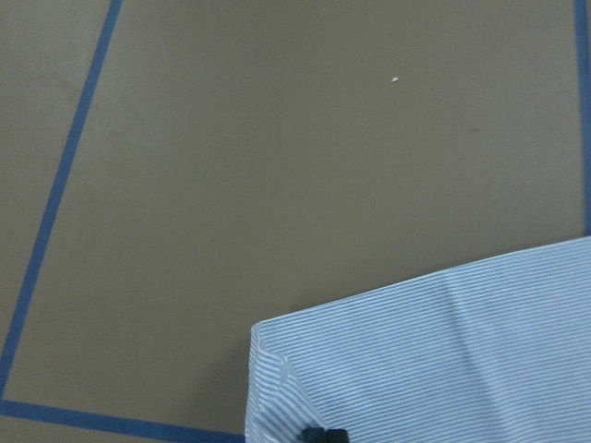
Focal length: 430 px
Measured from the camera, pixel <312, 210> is 305 millimetres away.
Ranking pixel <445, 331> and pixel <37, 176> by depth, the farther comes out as pixel <37, 176>.
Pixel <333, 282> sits 287 millimetres from the camera.
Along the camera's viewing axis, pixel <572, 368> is 247 millimetres out.
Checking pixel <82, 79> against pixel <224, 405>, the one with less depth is pixel <224, 405>.
